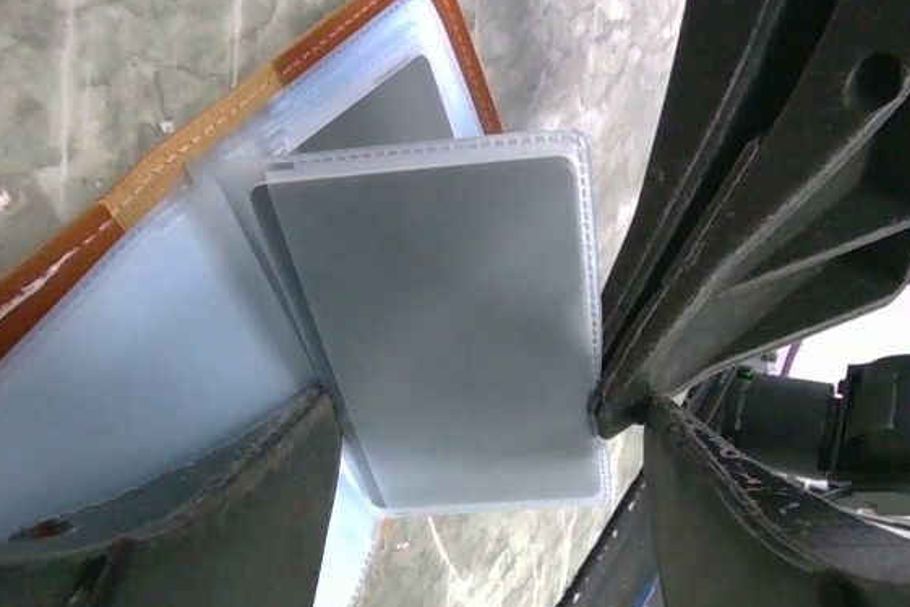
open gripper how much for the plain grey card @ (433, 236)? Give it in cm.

5.5 centimeters.

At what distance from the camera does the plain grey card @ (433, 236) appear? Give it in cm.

11.8 centimeters.

